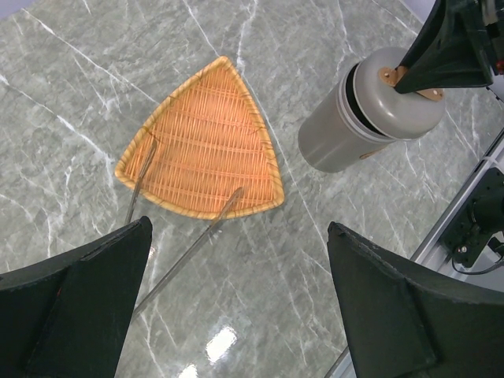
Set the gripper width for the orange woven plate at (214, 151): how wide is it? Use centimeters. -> About 19.9 cm.
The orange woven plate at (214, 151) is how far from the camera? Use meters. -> I'd estimate 0.466 m.
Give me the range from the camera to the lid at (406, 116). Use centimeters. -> I'd say 31.9 cm.
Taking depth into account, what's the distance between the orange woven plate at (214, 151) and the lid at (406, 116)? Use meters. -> They're about 0.263 m apart.
